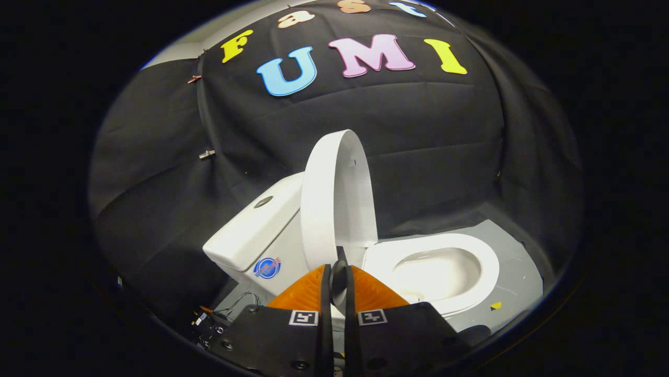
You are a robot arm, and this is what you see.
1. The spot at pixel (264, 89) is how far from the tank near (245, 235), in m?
Approx. 0.938 meters
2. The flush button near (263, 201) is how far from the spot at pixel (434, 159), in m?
Approx. 0.801 meters
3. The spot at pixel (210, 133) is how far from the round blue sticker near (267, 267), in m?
Approx. 1.218 meters
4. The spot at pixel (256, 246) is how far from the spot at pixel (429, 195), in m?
Approx. 0.899 meters
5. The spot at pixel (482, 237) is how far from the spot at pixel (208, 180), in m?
Approx. 1.781 meters
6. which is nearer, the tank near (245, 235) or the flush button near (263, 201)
The tank
